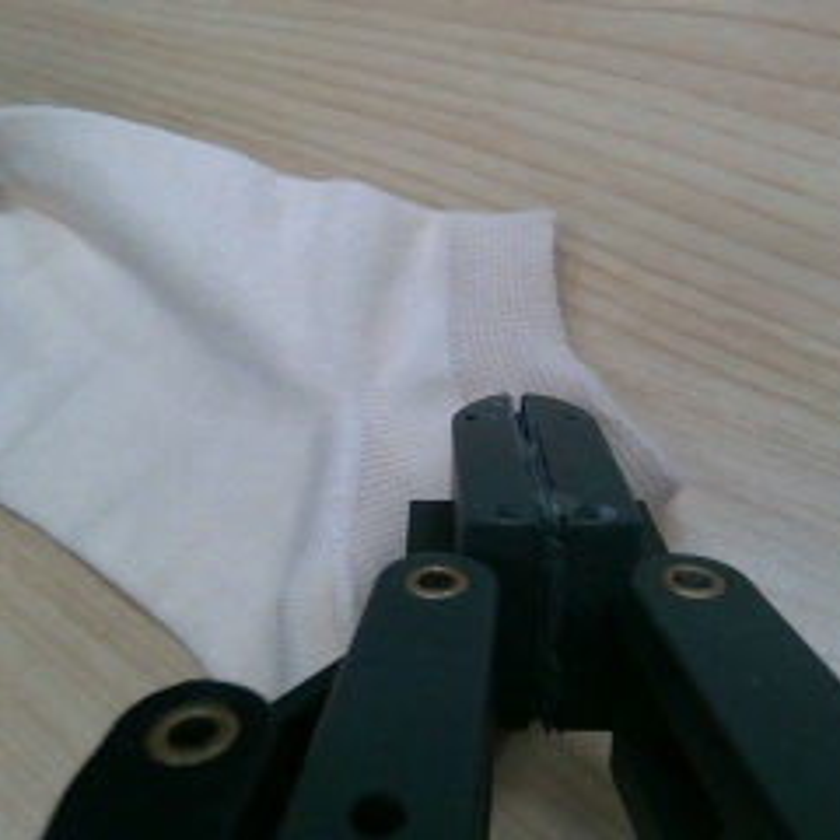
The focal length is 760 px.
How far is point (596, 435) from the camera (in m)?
0.09
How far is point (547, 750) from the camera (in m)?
0.09
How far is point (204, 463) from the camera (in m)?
0.13
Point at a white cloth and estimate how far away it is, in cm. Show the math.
Position in the image: (215, 330)
Edges: (96, 566), (370, 190)
Apparent span = √((370 - 96)² + (566 - 190)²) = 465 px
Physical span ≈ 7.8 cm
Depth = focal length · physical span / apparent span = 760 · 7.8 / 465 = 12.7 cm
